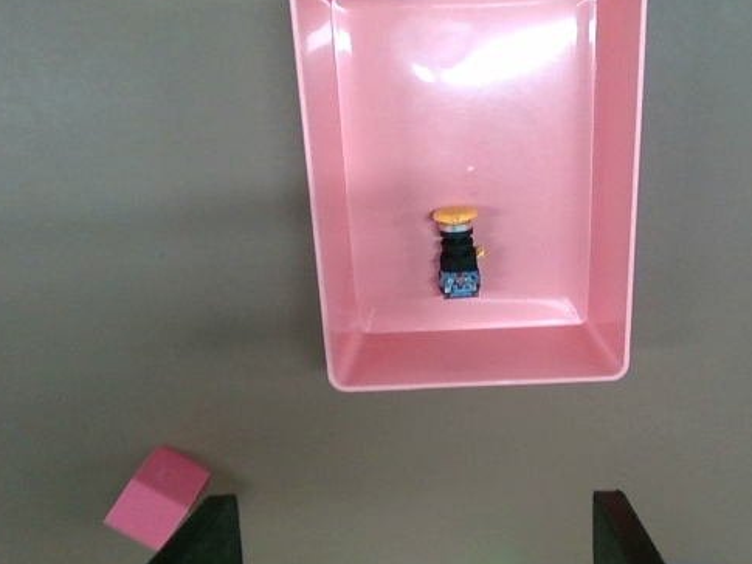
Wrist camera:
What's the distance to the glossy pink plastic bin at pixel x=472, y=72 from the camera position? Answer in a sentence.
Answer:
In camera coordinates, the glossy pink plastic bin has a depth of 50.5 cm.
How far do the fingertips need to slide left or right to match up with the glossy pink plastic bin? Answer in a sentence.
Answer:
Centering the tool tip on the glossy pink plastic bin calls for a sideways translation of 2.8 cm to the right.
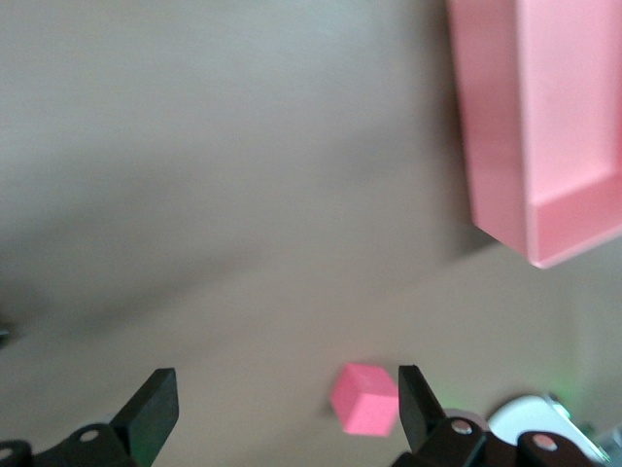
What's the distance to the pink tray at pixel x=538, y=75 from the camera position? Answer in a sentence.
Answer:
In camera coordinates, the pink tray has a depth of 42.8 cm.
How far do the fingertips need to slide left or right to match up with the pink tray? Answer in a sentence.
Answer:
Centering the tool tip on the pink tray calls for a sideways translation of 27.3 cm to the right.
